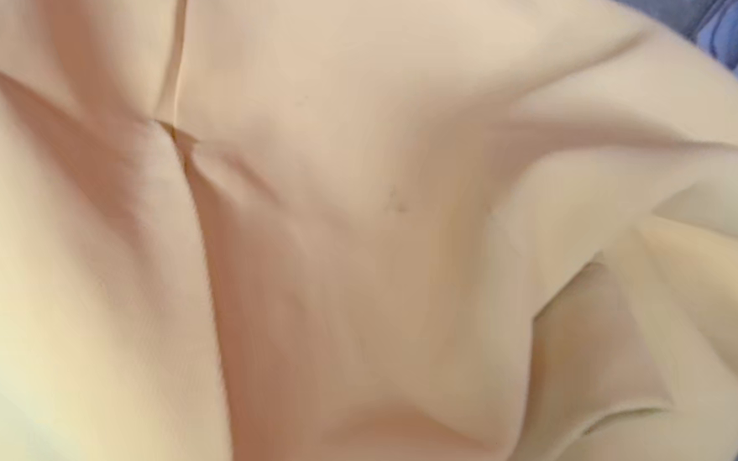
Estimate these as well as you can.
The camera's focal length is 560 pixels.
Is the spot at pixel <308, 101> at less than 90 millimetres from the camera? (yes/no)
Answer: no
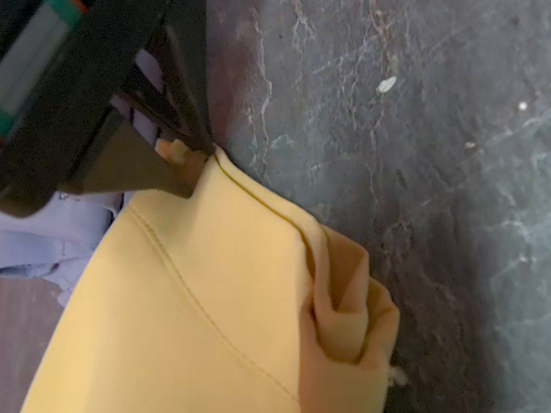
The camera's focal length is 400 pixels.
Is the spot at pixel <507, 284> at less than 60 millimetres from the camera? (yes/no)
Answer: no
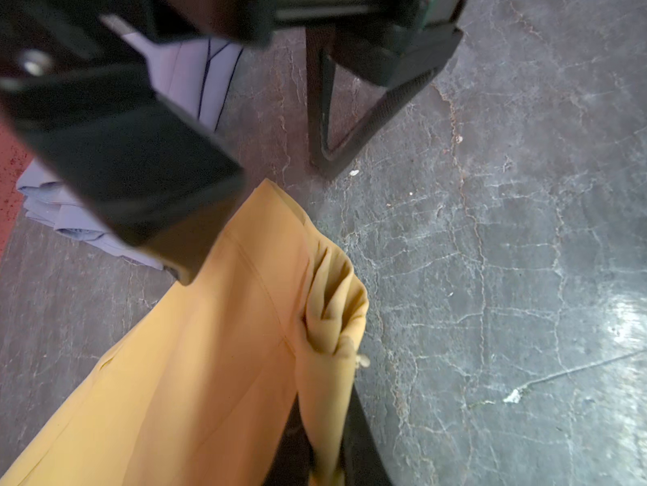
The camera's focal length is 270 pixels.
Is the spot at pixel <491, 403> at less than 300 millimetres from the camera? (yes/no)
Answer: yes
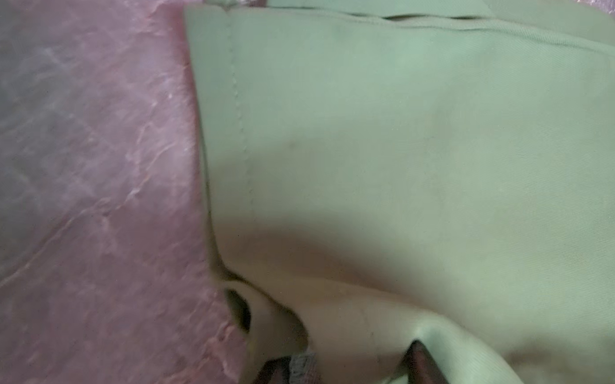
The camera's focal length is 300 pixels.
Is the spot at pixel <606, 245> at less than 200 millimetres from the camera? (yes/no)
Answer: yes
